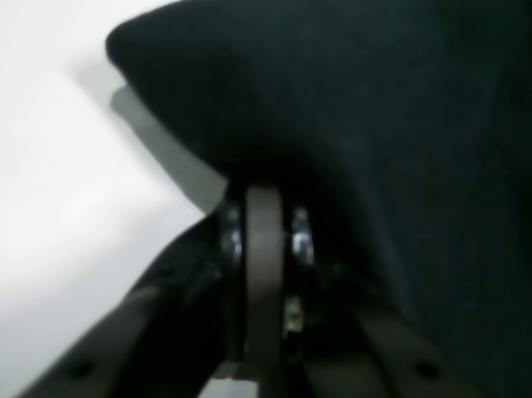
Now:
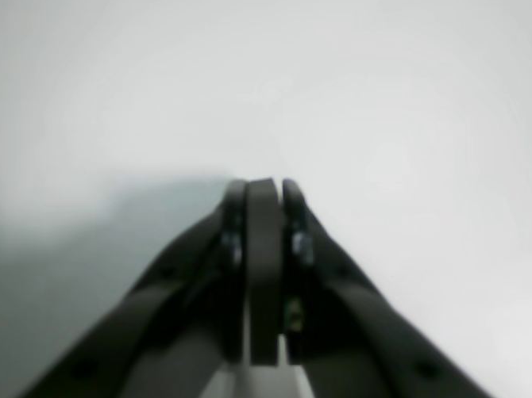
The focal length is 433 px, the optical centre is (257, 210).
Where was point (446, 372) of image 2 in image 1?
on the gripper
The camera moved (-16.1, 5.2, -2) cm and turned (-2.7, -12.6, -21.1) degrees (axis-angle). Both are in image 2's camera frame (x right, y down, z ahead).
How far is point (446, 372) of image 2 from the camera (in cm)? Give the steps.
Match in image 1: it moves with the camera, so can't triangulate
Estimated depth ≈ 6.2 cm
